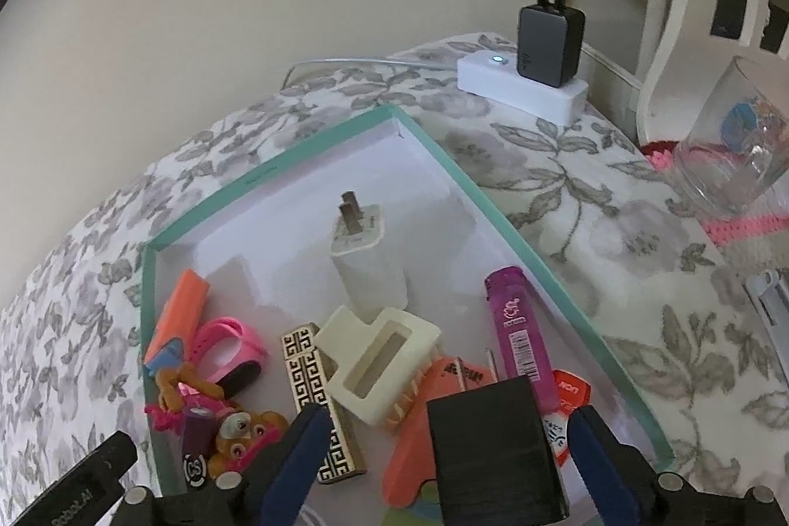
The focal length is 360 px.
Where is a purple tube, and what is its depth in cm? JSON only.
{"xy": [505, 286], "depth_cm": 18.2}
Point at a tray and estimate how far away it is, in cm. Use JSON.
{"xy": [256, 239], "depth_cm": 23.4}
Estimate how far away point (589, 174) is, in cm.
23.5
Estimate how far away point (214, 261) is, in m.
0.23
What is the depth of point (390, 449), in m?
0.16
